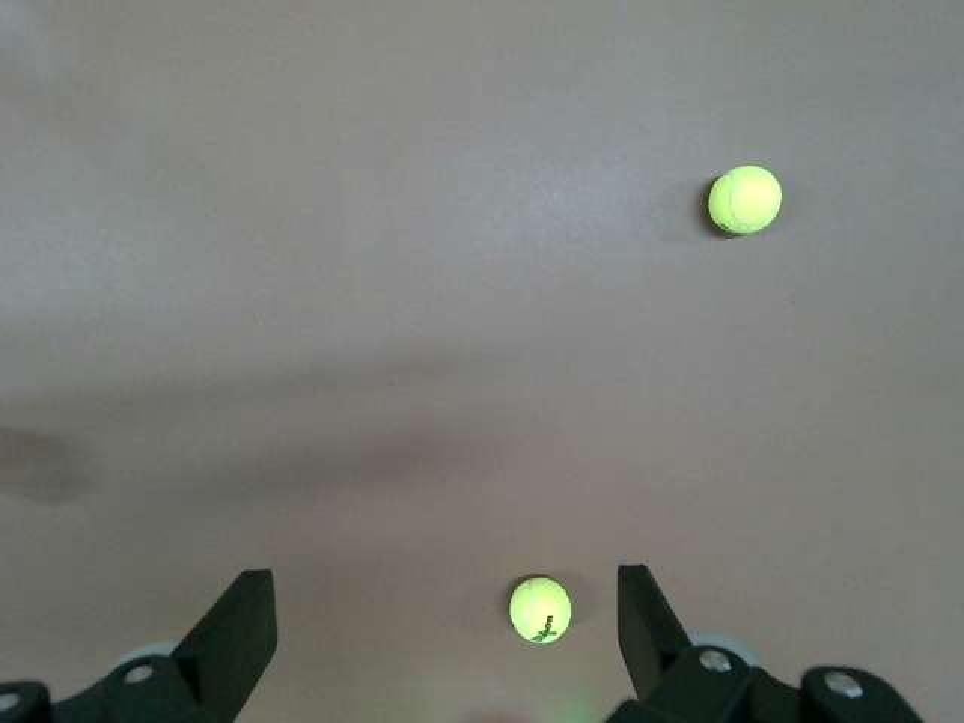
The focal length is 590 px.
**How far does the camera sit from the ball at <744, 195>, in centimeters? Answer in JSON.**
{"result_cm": 56.3}

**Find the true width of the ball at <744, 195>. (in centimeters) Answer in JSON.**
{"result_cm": 6.5}

